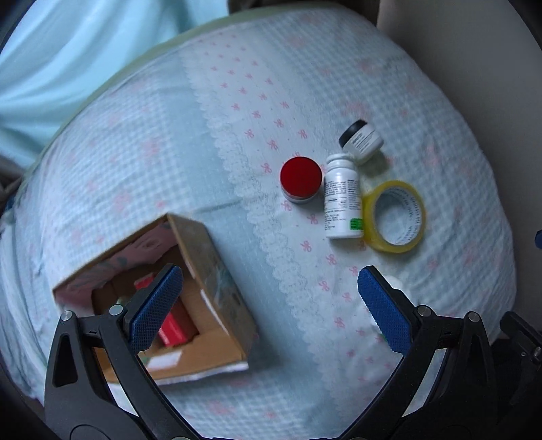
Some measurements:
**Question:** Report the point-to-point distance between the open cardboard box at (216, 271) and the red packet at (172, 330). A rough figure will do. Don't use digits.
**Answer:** Four inches

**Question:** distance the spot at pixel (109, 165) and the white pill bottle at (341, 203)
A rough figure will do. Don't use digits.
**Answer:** Fifteen inches

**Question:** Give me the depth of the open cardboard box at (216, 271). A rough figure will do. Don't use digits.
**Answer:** Eight inches

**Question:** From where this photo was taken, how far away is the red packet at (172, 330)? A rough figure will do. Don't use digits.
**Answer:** Eight inches

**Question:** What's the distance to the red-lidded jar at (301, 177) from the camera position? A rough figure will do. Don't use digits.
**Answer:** Nine inches

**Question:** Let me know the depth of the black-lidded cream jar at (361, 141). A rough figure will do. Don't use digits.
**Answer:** Nine inches

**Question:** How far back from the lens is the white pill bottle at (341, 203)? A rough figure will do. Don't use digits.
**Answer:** Nine inches

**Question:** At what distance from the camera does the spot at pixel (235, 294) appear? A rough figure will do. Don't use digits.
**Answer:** Nine inches

